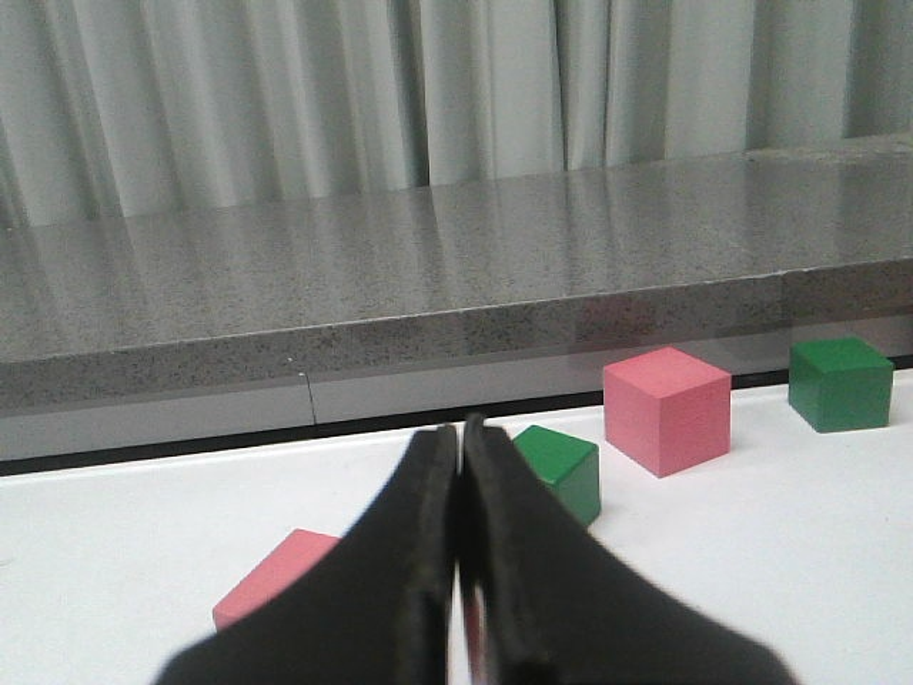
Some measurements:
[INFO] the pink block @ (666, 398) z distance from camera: 45 centimetres
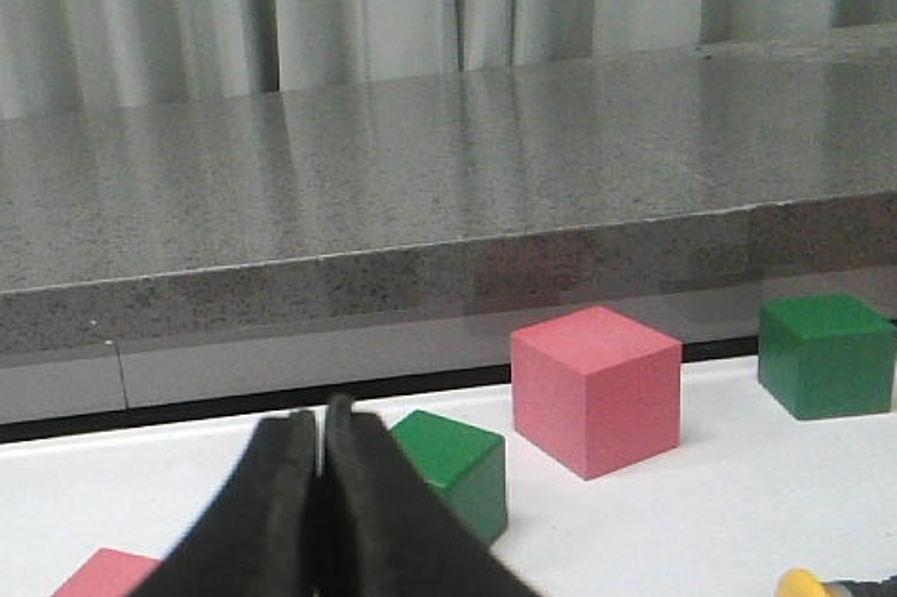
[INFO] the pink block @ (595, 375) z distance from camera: 45 centimetres
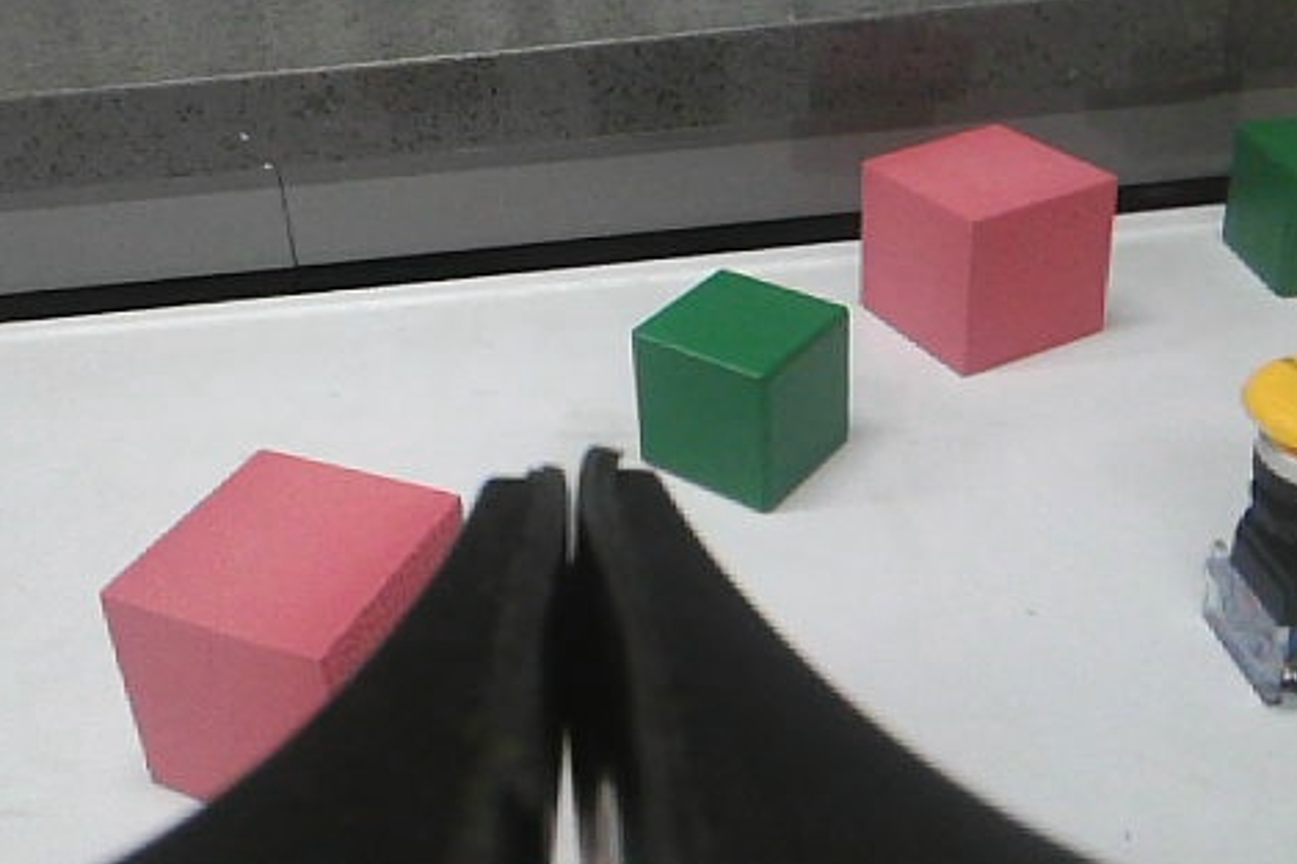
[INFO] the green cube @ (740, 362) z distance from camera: 39 centimetres
